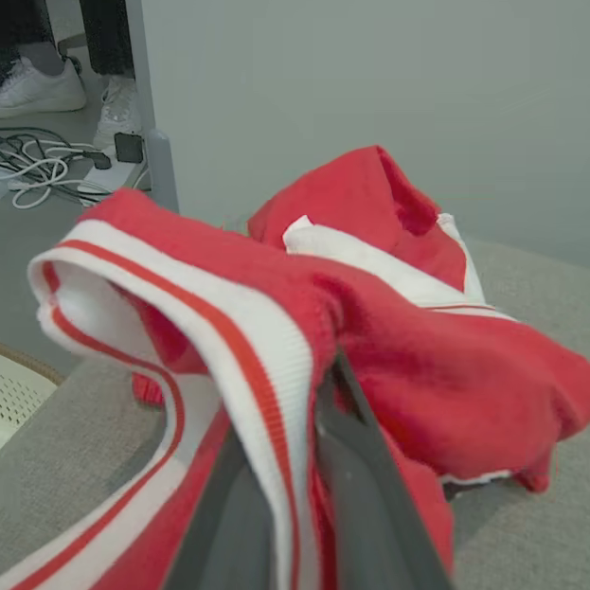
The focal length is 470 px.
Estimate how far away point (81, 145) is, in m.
1.16
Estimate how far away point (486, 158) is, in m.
0.58
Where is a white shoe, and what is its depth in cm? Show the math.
Position in the image: (33, 93)
Edge pixels: (27, 60), (33, 113)
Size in pixels = √((33 - 27)² + (113 - 60)²) = 53 px
Actual size ≈ 13.7 cm
Depth = focal length · actual size / size in pixels = 470 · 13.7 / 53 = 121.5 cm
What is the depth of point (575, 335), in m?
0.28
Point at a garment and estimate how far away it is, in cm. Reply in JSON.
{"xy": [223, 353], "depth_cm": 8.2}
